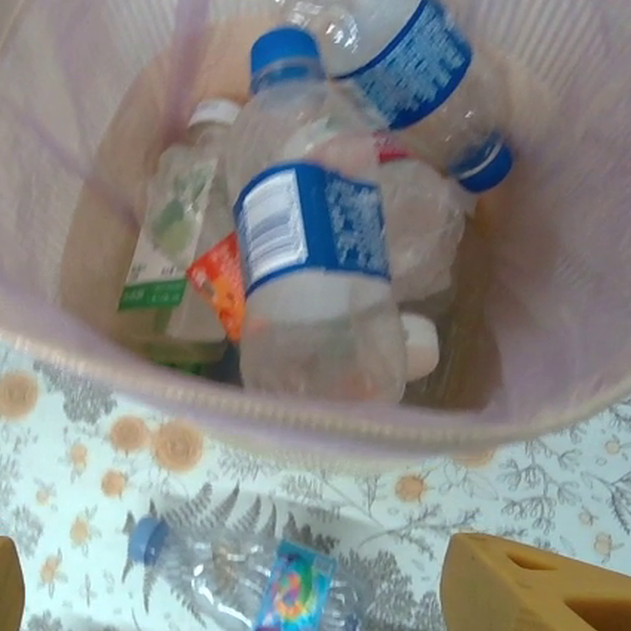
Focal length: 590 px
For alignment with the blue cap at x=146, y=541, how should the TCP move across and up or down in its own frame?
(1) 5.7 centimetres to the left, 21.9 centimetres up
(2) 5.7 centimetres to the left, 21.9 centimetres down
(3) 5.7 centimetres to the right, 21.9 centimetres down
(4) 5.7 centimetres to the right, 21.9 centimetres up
2
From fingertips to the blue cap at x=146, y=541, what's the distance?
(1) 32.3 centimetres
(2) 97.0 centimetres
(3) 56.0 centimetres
1
